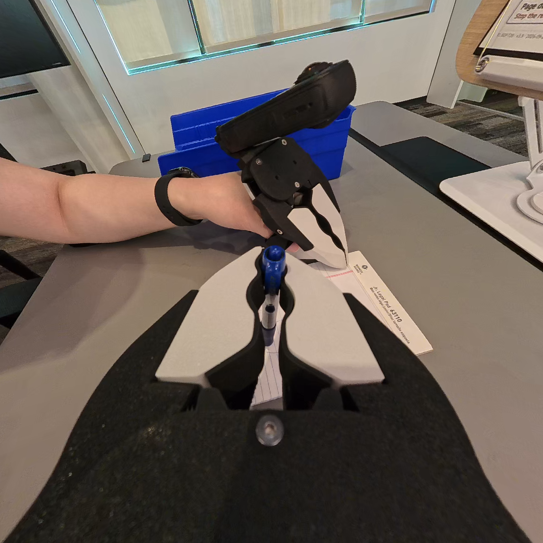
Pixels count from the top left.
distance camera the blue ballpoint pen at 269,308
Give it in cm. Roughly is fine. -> That's 14 centimeters.
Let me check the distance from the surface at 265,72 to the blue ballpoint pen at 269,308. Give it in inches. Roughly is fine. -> They're about 115 inches apart.
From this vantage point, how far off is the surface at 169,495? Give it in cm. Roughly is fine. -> Depth: 4 centimeters.
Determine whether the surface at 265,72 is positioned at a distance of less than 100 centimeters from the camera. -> no
